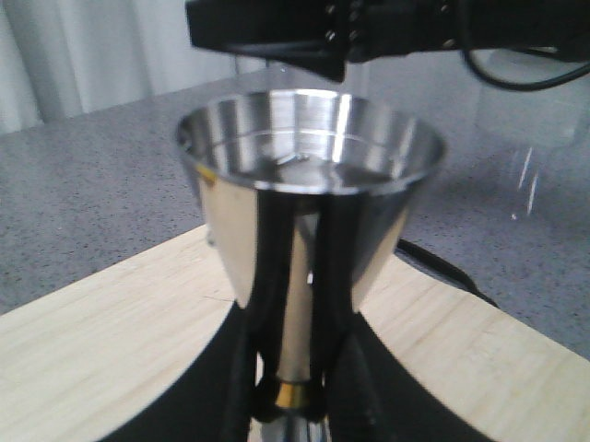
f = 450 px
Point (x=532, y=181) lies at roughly 45.5 centimeters from the camera.
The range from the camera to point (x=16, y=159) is 47.8 centimeters.
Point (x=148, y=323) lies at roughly 27.2 centimeters from the camera.
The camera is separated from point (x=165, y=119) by 57.6 centimeters.
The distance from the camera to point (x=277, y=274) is 6.9 centimeters.
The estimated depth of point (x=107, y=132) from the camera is 54.2 centimeters.
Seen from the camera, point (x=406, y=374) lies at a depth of 7.4 centimeters.
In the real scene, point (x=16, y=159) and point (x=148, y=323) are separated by 31.3 centimeters, point to point.
